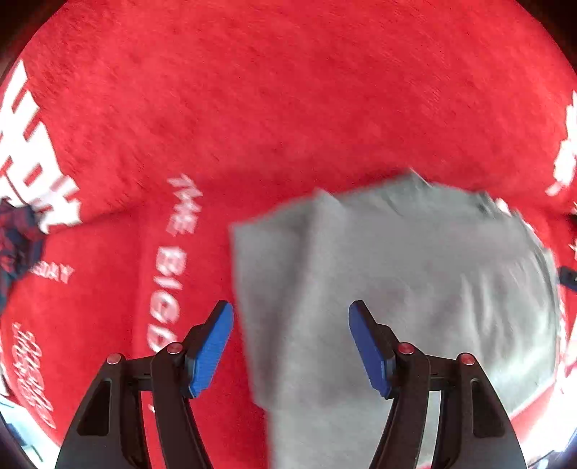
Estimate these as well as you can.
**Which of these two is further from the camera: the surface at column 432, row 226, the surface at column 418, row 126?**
The surface at column 432, row 226.

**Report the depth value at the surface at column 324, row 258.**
Approximately 162 millimeters.

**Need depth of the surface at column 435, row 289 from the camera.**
Approximately 145 millimeters.

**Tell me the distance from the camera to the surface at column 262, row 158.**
Approximately 181 millimeters.

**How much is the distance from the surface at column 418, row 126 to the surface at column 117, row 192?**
Approximately 307 millimeters.

